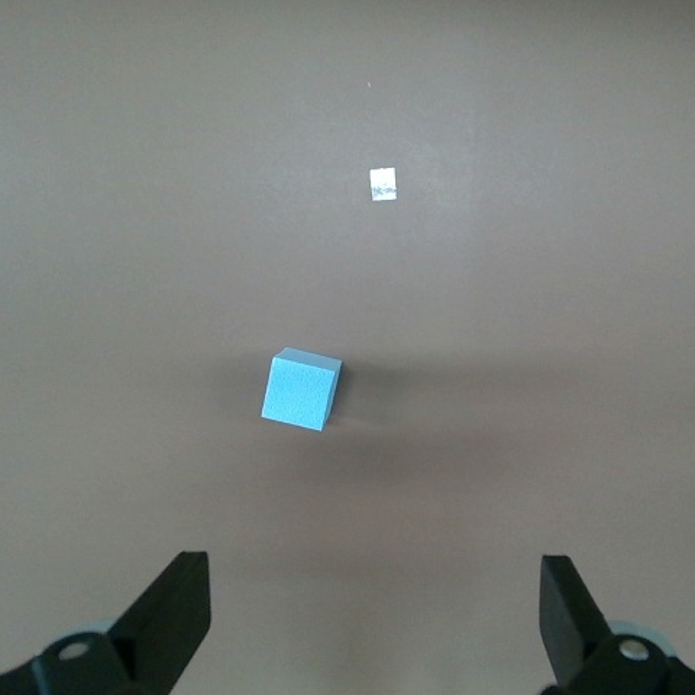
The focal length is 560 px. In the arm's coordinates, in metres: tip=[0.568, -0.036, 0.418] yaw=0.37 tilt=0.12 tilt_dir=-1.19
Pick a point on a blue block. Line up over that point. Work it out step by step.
Blue block: at (303, 377)
Going straight down, the gripper lands at: (402, 330)
Error right in the image: about -0.093 m
Error up in the image: about -0.033 m
Image right, in the arm's axes = (cos(yaw), sin(yaw)) = (cos(0.37), sin(0.37)) = (0.932, 0.362)
Image up, in the arm's axes = (-sin(yaw), cos(yaw)) = (-0.362, 0.932)
Move = error right * image right + error up * image up = -0.093 * (0.932, 0.362) + (-0.033) * (-0.362, 0.932) = (-0.075, -0.064) m
Goal = tip + move = (0.568, -0.036) + (-0.075, -0.064) = (0.493, -0.100) m
Distance to move = sqrt((-0.075)^2 + (-0.064)^2) = 0.099 m
Lined up before moving (within 0.02 m)? 0.099 >= 0.02, so no
